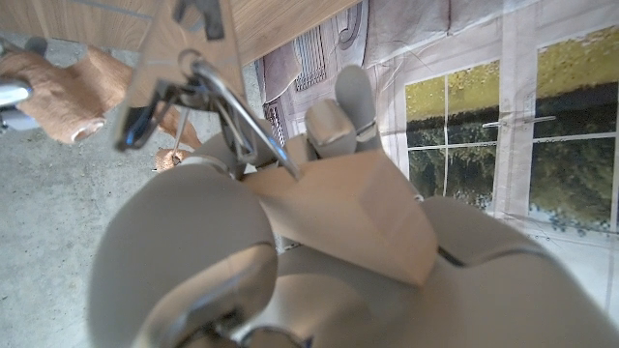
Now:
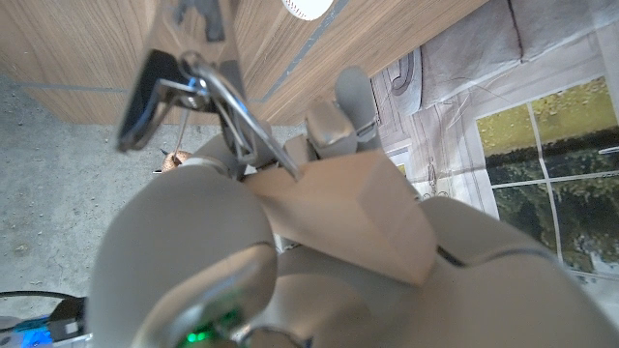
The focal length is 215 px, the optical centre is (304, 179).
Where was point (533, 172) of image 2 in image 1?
[438, 138]
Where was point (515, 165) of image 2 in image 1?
[427, 131]
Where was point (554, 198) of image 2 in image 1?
[448, 161]
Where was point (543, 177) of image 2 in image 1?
[444, 143]
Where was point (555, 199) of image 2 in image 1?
[448, 162]
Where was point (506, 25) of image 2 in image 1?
out of view
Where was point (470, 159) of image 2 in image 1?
[395, 122]
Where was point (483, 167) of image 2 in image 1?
[404, 131]
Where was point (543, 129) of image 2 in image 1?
[451, 101]
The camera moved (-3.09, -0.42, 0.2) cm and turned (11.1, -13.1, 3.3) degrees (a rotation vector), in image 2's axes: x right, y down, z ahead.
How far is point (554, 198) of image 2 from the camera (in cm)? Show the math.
In image 1: (448, 161)
Lens distortion: small
Corrected for the turn = (448, 161) rotated by (-11.1, 13.1, -3.3) degrees = (533, 192)
Shift in x = 533 - 554 = -21 px
Pixels from centre = 533 - 304 = 229 px
Depth = (focal length · move right - pixels from centre · move ahead) / shift = (215 · (-3.09) - 229 · 0.2) / (-21) = (-664.35 - 45.8) / (-21) = -710.15 / (-21) = 33.8 cm
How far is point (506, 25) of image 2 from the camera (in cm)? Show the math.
In image 1: out of view, so can't triangulate
Depth ≈ 38.1 cm
